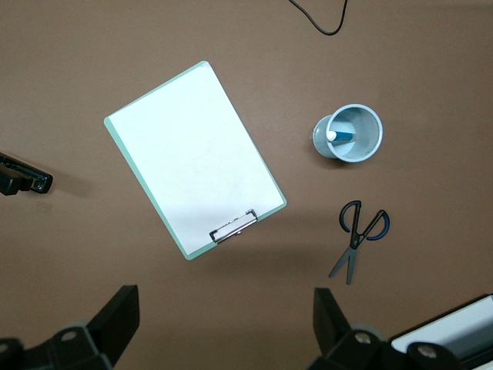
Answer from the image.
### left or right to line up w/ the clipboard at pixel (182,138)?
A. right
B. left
B

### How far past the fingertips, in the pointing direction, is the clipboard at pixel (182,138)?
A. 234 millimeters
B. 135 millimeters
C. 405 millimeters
C

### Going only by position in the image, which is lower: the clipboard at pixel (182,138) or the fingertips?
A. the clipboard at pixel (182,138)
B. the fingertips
B

